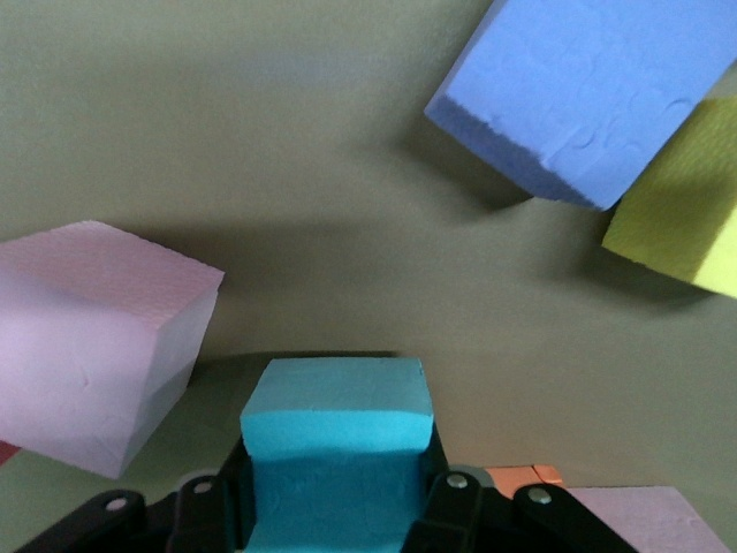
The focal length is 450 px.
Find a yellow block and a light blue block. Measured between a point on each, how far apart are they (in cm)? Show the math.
Yellow block: at (674, 224), depth ≈ 14.5 cm
Light blue block: at (336, 426), depth ≈ 13.3 cm
Offset across the image ≈ 12.6 cm
Depth offset = 14.5 − 13.3 = 1.2 cm
Straight-line distance = √(offset across the image² + depth offset²) = √(12.6² + 1.2²) = 12.7 cm
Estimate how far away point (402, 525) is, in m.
0.135
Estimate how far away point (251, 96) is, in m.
0.174
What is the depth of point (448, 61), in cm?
16.9
